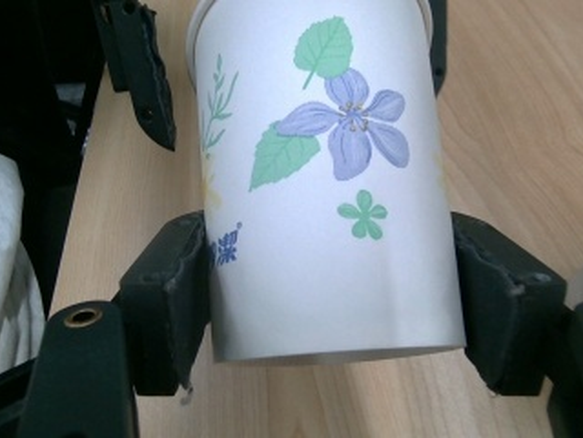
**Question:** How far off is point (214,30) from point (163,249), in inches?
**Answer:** 2.0 in

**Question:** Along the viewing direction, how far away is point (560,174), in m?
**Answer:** 0.215 m

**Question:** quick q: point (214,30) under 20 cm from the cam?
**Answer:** yes

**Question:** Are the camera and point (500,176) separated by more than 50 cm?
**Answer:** no

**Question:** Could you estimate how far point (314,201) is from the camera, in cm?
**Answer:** 7.3 cm

